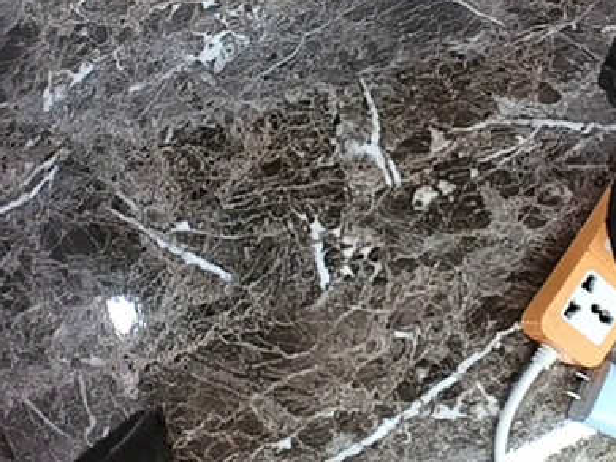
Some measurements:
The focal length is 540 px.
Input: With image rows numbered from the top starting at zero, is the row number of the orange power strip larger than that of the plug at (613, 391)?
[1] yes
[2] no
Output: 2
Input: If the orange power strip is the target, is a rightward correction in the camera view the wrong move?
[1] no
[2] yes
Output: 1
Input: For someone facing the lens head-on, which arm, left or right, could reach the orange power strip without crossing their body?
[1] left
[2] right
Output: 1
